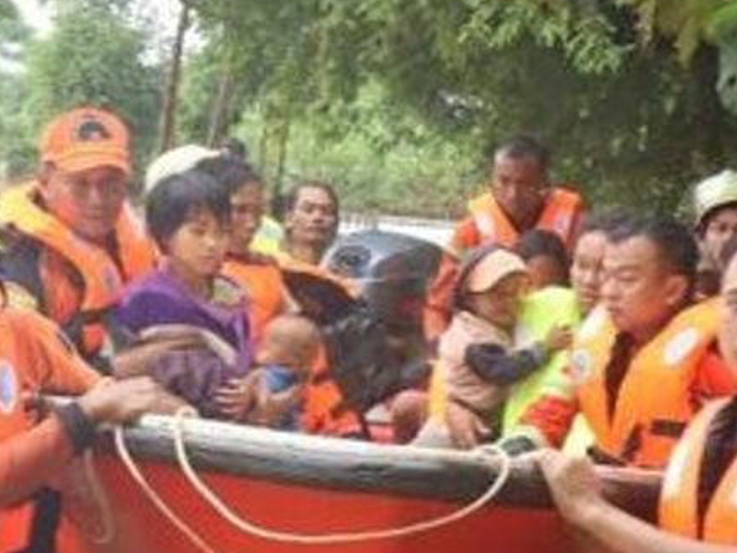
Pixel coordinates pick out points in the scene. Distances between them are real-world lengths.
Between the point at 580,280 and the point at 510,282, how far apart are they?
280mm

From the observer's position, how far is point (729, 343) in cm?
395

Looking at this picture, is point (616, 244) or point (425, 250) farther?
point (425, 250)

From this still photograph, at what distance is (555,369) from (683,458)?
1430mm

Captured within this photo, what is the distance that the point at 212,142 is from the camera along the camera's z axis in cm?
1803

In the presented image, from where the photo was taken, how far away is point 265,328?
5.78 m

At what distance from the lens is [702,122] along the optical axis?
48.5 feet

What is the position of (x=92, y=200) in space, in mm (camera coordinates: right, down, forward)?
(-776, -213, 6110)

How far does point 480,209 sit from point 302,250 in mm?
708

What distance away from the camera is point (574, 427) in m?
5.43

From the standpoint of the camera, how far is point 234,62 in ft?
45.6

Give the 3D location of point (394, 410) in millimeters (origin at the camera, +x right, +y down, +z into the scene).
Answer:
(77, 391, 6301)

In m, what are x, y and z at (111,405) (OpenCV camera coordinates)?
(-0.57, 0.28, 4.76)

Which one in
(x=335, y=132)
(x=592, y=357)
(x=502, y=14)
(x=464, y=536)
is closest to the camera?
(x=464, y=536)

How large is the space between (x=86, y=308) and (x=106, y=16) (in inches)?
922

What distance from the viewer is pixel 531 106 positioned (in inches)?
551

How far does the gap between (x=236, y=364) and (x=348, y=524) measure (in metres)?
1.19

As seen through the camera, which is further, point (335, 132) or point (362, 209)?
point (362, 209)

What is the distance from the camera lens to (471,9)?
11077 millimetres

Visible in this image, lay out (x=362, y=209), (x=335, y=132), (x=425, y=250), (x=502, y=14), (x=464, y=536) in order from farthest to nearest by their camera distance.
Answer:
(x=362, y=209), (x=335, y=132), (x=502, y=14), (x=425, y=250), (x=464, y=536)

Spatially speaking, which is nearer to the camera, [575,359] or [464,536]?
[464,536]

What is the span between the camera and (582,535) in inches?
164

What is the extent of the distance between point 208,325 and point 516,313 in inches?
31.6
